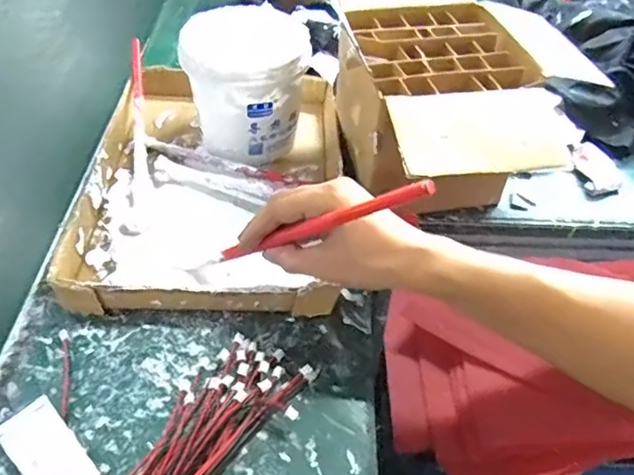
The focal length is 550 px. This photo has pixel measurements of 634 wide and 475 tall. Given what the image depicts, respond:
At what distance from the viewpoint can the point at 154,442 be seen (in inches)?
15.41

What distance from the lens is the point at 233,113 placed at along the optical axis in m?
0.53

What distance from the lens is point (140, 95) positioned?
1.987 ft

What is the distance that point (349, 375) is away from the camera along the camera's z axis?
42.8 centimetres

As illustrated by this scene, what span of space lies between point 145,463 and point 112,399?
58mm

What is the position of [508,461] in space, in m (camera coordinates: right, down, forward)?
(0.285, 0.333, 0.824)

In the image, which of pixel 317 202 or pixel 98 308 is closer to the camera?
pixel 317 202

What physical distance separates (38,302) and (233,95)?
9.64 inches

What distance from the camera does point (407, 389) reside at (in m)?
0.95

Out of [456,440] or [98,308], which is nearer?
[98,308]

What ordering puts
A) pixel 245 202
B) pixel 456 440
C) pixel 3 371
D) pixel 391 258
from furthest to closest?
pixel 456 440, pixel 245 202, pixel 3 371, pixel 391 258

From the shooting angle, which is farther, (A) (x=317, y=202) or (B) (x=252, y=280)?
(B) (x=252, y=280)

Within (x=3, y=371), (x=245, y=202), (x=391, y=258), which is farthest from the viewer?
(x=245, y=202)

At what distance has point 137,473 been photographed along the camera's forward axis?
374 mm

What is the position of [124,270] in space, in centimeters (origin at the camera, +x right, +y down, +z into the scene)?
(-16.7, 2.8, 48.3)

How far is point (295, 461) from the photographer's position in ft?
1.27

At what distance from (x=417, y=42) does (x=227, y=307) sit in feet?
0.96

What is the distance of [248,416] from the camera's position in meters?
0.40

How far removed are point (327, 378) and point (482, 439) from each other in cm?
51.9

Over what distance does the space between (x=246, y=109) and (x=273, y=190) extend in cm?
8.1

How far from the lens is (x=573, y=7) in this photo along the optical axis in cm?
68.6

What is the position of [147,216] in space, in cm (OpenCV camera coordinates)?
(-15.9, -2.0, 52.1)

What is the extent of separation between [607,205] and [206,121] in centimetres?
41.5
